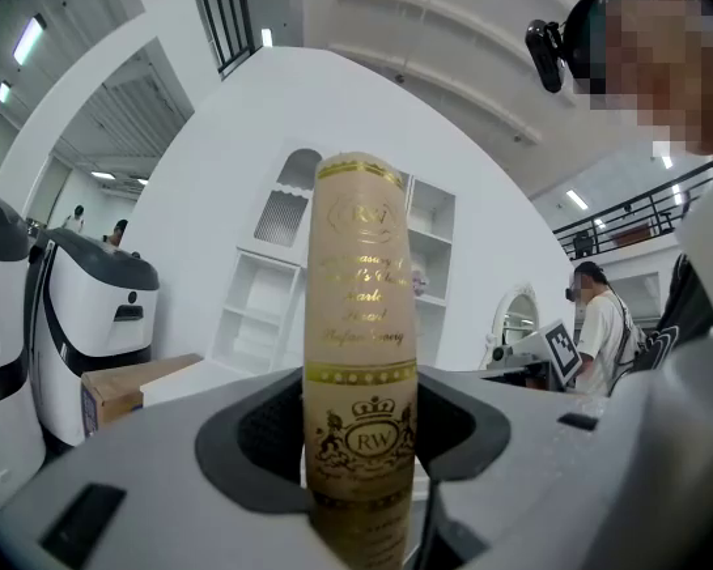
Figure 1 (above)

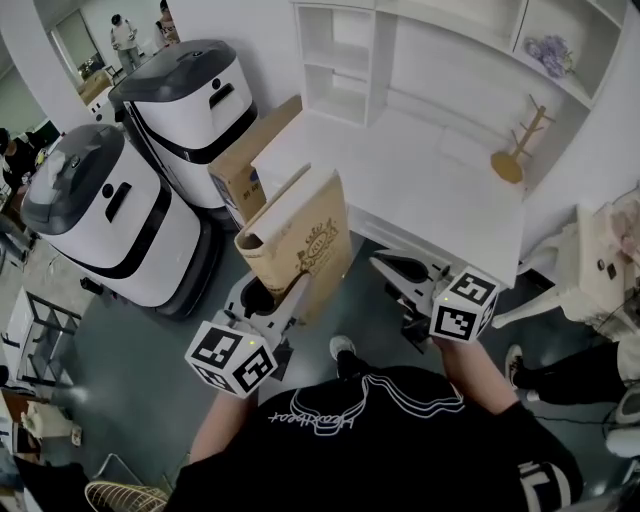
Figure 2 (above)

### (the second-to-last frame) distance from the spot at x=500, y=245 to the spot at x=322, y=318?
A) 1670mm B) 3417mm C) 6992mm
A

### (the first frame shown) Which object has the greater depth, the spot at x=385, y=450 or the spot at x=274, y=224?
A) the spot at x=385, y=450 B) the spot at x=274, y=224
B

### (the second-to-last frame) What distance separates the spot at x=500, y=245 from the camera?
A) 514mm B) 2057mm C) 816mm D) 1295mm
D

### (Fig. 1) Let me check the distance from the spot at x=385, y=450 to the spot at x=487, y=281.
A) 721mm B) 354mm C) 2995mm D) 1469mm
D

